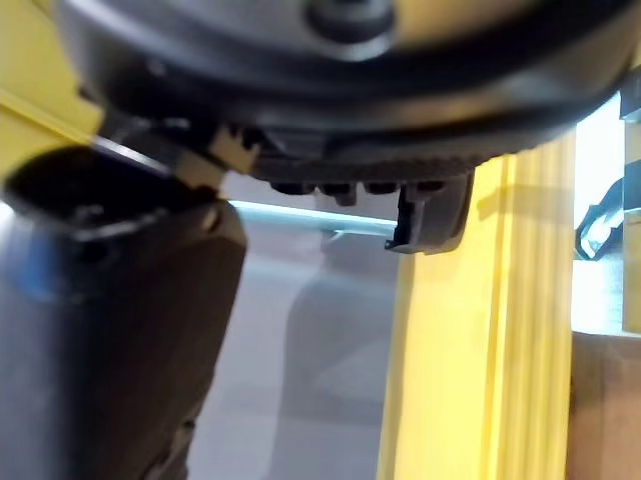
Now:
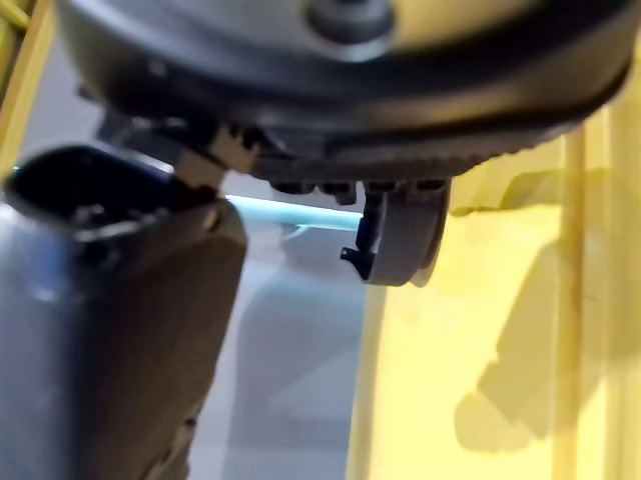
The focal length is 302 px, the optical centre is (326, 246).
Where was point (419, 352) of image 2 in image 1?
[430, 314]
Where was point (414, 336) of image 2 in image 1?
[428, 305]
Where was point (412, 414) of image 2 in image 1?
[426, 354]
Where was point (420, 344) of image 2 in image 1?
[431, 309]
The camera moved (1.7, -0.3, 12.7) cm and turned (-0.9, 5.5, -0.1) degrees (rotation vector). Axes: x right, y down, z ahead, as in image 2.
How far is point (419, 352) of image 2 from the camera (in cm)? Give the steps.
Same point in image 1: (430, 314)
Lens distortion: small
Corrected for the turn = (430, 314) rotated by (0.9, -5.5, 0.1) degrees = (398, 307)
Parallax in y = 307 - 352 = -45 px
Pixels from centre = 307 - 246 = 61 px
Depth = (focal length × move down - pixels from centre × move ahead) / parallax = (302 × (-0.3) - 61 × 12.7) / (-45) = (-90.6 - 774.7) / (-45) = -865.3 / (-45) = 19.2 cm
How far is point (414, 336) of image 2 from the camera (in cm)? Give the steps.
Same point in image 1: (428, 305)
Lens distortion: small
Corrected for the turn = (428, 305) rotated by (0.9, -5.5, 0.1) degrees = (396, 299)
Parallax in y = 299 - 336 = -37 px
Pixels from centre = 299 - 246 = 53 px
Depth = (focal length × move down - pixels from centre × move ahead) / parallax = (302 × (-0.3) - 53 × 12.7) / (-37) = (-90.6 - 673.1) / (-37) = -763.7 / (-37) = 20.6 cm
